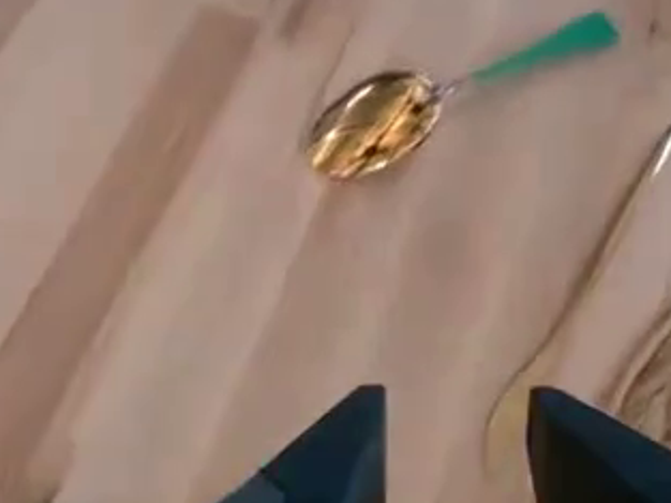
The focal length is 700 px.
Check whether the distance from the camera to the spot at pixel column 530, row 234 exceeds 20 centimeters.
yes
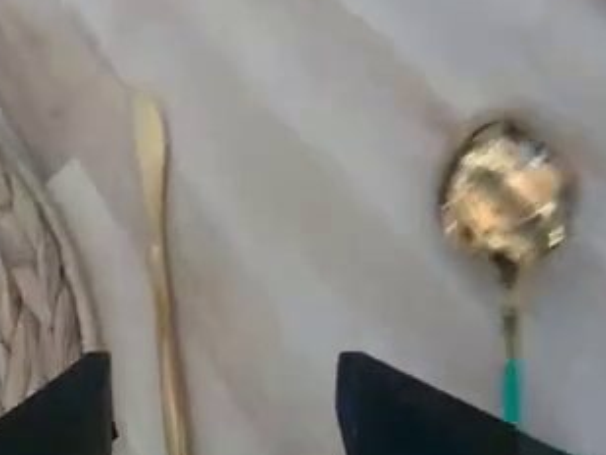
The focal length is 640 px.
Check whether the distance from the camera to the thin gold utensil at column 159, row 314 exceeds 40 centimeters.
no
